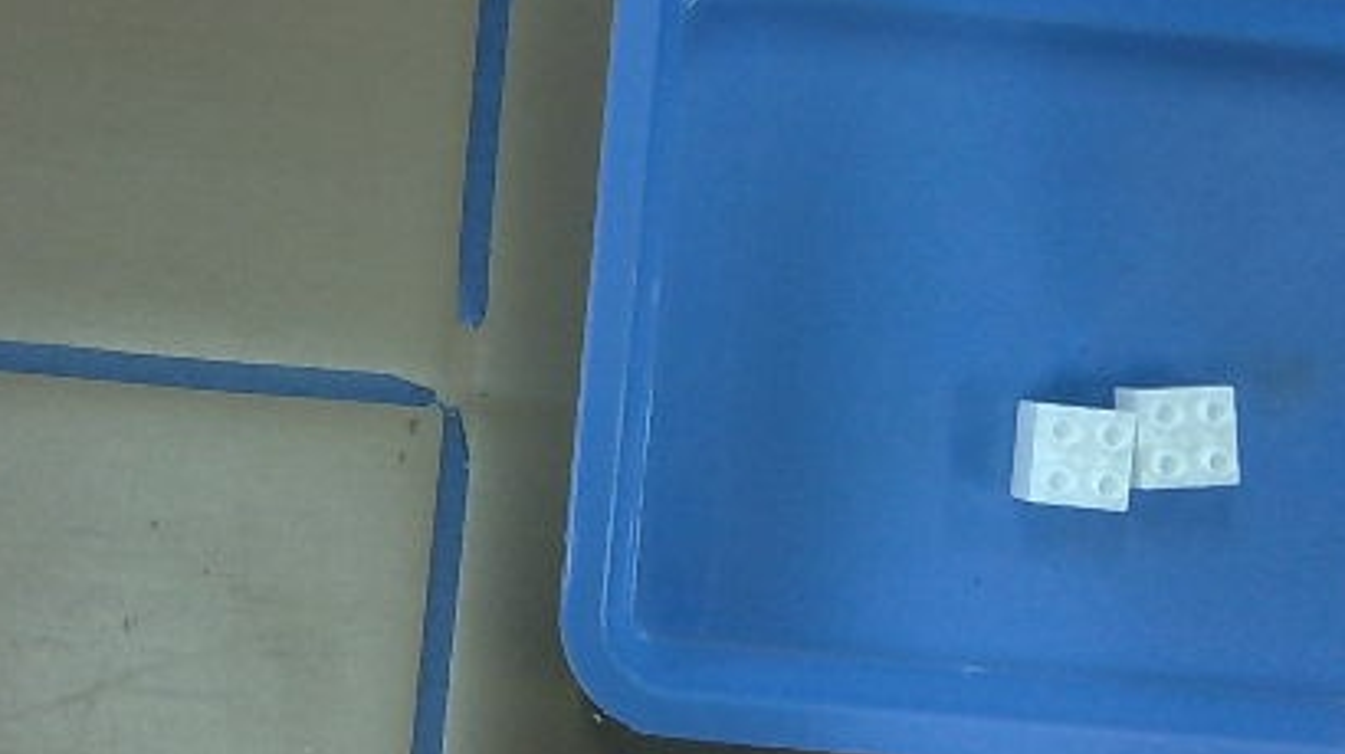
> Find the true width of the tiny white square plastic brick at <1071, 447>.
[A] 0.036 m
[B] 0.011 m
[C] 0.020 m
[A]
